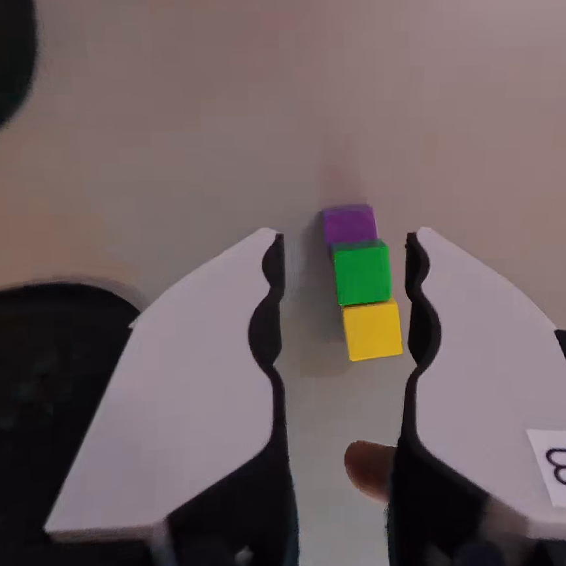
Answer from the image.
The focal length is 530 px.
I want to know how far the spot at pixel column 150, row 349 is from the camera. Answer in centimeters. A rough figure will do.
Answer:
About 9 cm from the camera.
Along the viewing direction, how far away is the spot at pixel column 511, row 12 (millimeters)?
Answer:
That's 202 mm.
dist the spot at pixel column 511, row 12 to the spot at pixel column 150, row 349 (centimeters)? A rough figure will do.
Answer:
I'd say 20 cm.
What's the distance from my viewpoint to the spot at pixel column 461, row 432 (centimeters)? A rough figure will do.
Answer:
I'd estimate 7 cm.
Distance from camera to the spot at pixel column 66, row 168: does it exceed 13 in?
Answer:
No.
